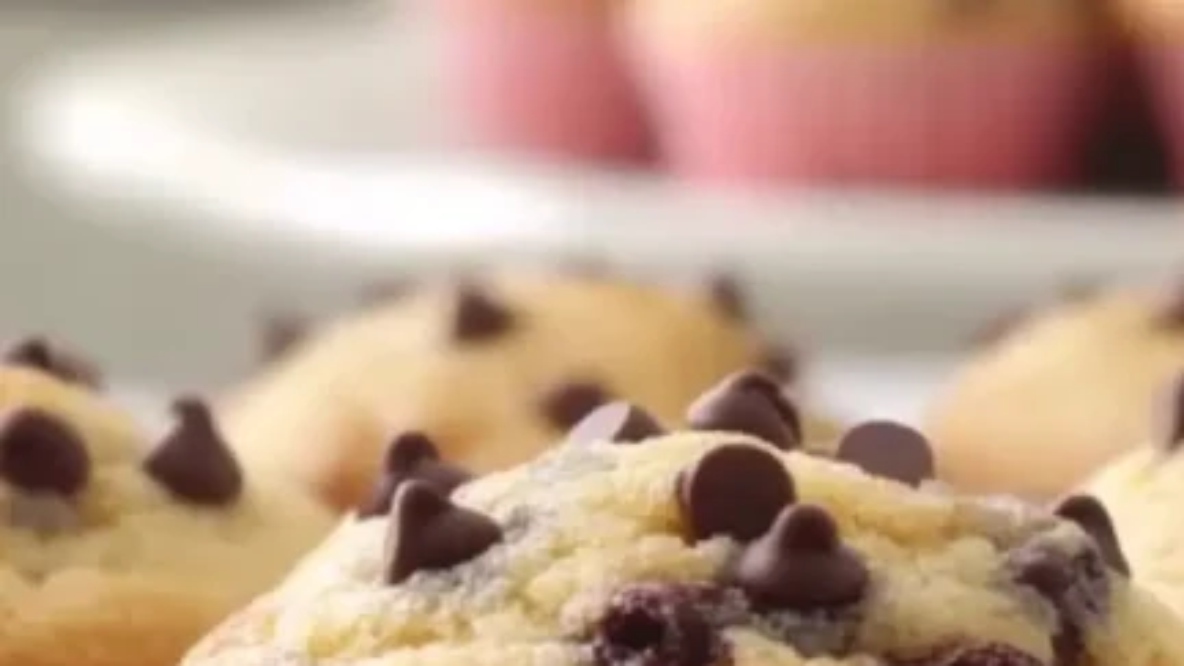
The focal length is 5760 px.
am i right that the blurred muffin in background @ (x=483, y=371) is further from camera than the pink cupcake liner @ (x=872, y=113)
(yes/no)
no
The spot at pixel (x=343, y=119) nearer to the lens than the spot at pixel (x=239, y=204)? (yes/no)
no
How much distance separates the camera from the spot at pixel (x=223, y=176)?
713 millimeters
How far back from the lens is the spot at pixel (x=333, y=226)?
696 millimeters
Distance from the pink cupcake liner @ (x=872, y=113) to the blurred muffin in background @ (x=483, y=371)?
255 millimeters
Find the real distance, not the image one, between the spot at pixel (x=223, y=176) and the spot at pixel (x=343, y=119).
110 millimeters
